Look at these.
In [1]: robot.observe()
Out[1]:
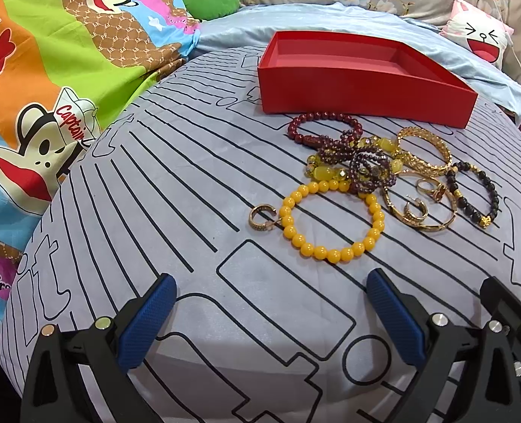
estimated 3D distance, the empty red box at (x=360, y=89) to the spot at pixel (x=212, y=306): 21.1 cm
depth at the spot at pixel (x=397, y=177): 15.3 cm
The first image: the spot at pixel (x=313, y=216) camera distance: 14.1 cm
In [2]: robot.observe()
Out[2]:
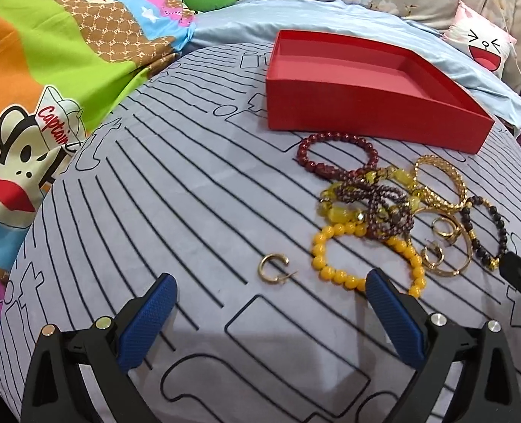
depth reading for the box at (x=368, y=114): 16.7 cm
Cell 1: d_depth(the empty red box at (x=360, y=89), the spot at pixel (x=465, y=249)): 7.2 cm
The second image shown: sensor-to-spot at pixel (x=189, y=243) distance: 13.9 cm
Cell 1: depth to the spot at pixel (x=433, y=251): 11.2 cm
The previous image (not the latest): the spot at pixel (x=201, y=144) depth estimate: 20.1 cm
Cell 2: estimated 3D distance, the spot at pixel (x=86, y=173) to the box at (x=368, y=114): 27.0 cm
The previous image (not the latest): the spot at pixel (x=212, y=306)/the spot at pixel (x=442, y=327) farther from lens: The spot at pixel (x=212, y=306)
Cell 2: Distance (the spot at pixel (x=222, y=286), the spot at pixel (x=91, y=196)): 14.6 cm
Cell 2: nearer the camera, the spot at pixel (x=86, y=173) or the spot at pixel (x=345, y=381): The spot at pixel (x=345, y=381)
